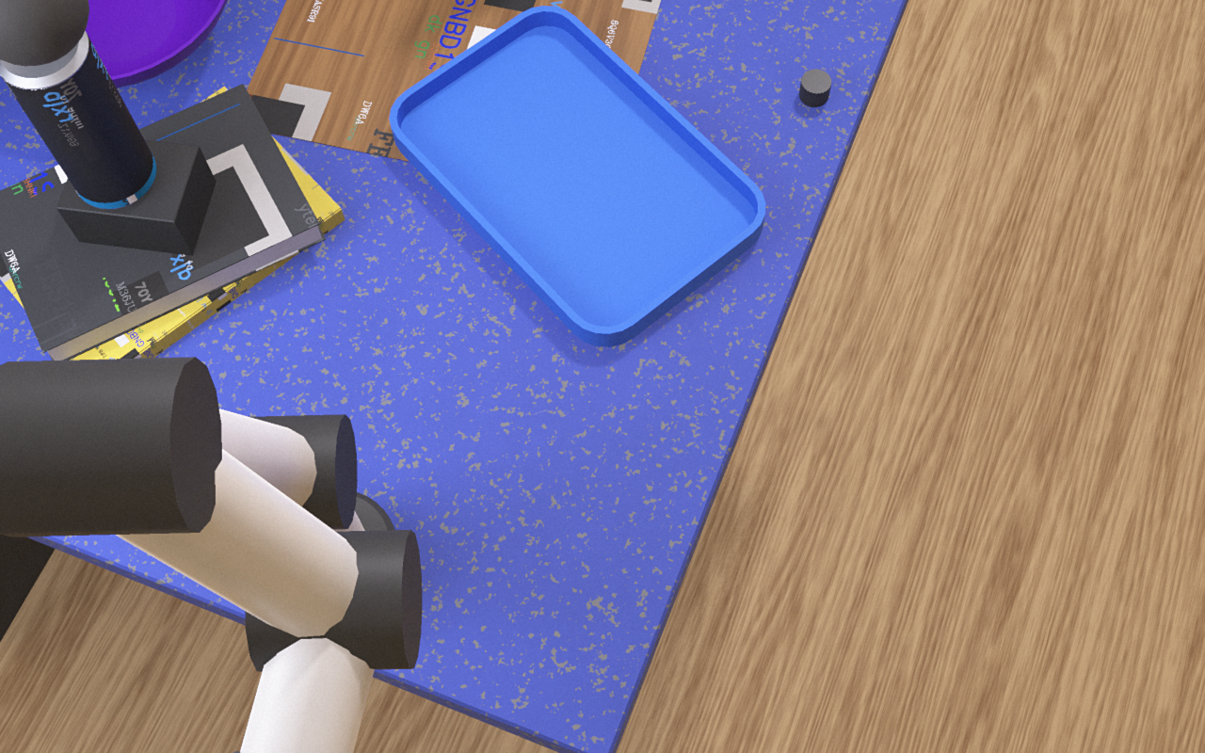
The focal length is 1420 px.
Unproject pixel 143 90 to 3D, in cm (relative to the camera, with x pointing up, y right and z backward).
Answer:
(21.2, -34.0, -105.3)

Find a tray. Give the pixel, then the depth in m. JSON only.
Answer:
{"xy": [578, 174], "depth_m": 1.007}

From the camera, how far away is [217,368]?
95.2 centimetres

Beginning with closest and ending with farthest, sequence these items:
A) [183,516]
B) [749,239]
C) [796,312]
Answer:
[183,516] → [749,239] → [796,312]

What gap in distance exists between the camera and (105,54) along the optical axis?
1.063 meters

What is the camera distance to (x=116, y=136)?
85.7cm

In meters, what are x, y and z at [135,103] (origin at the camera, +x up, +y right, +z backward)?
(0.202, -0.345, -1.048)

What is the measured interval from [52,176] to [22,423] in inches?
22.49

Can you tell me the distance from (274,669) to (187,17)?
25.53 inches

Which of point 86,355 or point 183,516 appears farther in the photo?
point 86,355

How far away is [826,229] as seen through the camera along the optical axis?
1.917m

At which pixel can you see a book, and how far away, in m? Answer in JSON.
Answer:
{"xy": [150, 284], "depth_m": 0.938}

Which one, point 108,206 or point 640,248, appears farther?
point 640,248

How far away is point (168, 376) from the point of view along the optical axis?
47.0 cm

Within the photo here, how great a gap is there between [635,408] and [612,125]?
0.732 ft

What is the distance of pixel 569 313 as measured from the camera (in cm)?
94.0

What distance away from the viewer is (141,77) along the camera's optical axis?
1005 millimetres

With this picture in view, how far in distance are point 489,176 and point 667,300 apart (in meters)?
0.166

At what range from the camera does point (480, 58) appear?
1.047m
